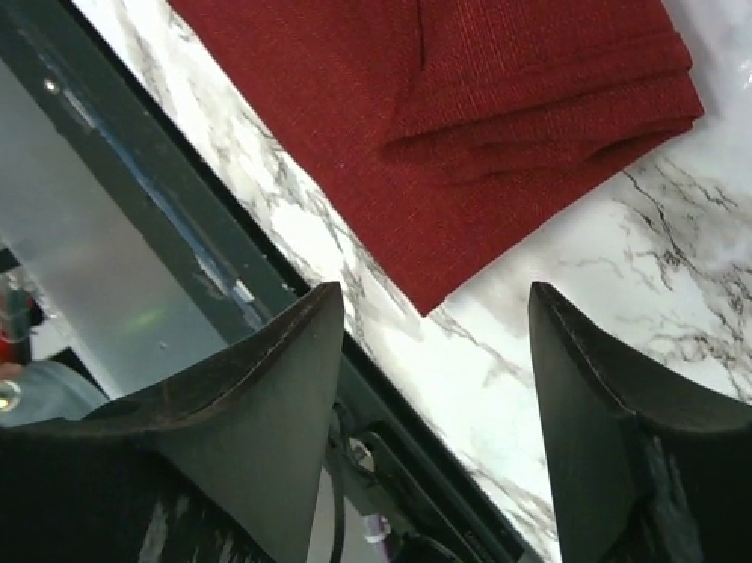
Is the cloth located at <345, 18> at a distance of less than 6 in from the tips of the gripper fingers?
Yes
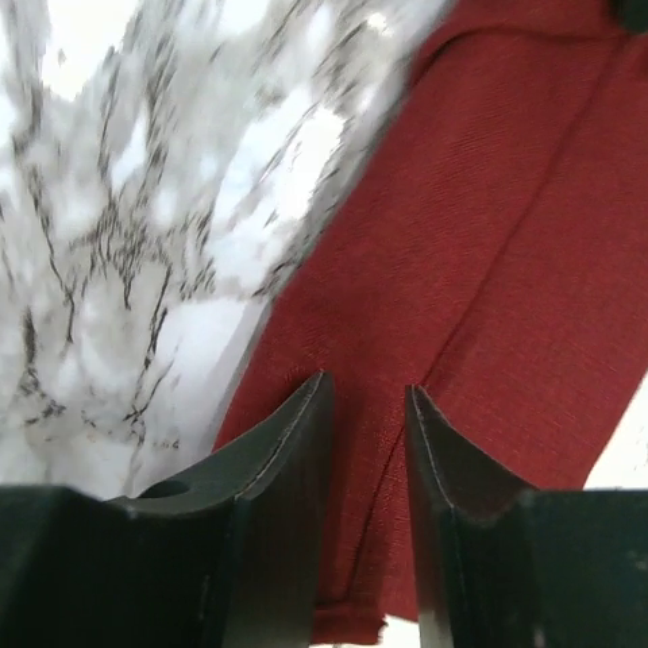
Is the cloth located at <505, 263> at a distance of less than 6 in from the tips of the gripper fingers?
Yes
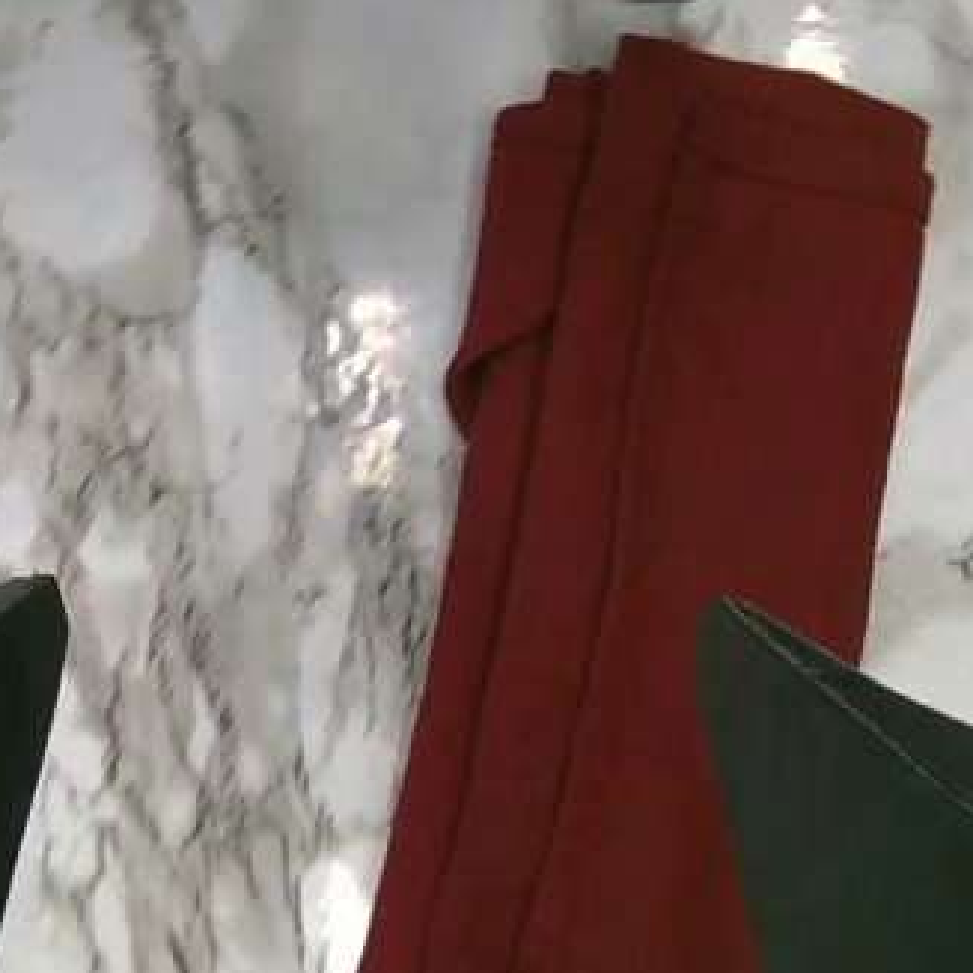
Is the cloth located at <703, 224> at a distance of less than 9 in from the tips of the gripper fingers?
Yes
